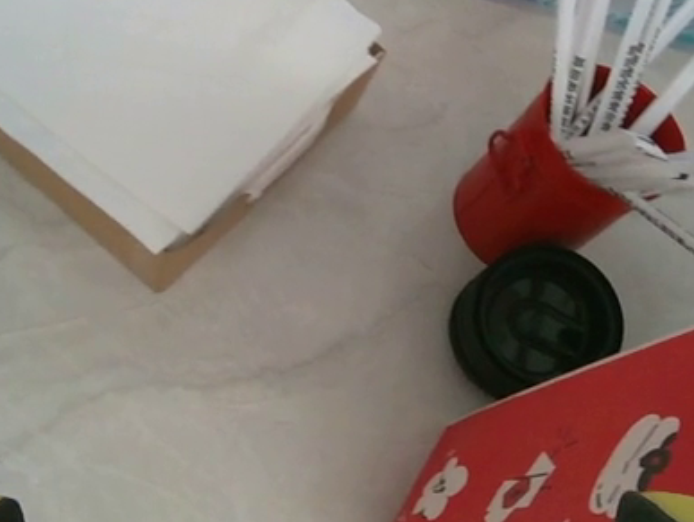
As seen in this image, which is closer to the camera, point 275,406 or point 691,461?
point 691,461

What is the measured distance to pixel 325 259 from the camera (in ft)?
1.475

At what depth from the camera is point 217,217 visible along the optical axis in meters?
0.382

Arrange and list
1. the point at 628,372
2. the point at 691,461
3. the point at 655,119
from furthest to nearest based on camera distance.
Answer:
the point at 655,119 > the point at 628,372 > the point at 691,461

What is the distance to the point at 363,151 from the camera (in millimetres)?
493

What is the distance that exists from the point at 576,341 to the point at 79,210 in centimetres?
29.6

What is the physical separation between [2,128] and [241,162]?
12.3 cm

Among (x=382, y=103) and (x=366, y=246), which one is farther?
(x=382, y=103)

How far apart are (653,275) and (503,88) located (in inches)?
7.18

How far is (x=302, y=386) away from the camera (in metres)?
0.410

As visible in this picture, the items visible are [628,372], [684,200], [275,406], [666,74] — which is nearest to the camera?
[628,372]

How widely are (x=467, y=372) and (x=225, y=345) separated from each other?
0.480 feet

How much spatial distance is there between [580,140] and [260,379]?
21.6 cm

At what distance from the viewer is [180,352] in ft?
1.297

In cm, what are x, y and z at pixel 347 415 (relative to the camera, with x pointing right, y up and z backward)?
(0.0, -9.0, -41.3)

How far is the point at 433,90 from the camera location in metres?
0.537

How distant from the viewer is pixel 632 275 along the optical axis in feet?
1.727

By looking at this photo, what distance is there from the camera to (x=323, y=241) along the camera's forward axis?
0.454 meters

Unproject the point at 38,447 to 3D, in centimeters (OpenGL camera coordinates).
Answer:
(-15.8, -9.6, -35.2)

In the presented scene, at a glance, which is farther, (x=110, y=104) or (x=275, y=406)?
(x=275, y=406)

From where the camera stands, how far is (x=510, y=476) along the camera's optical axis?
11.97 inches

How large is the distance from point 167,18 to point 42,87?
8.7cm

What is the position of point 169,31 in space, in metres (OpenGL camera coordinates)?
(-0.103, 0.134, -0.405)
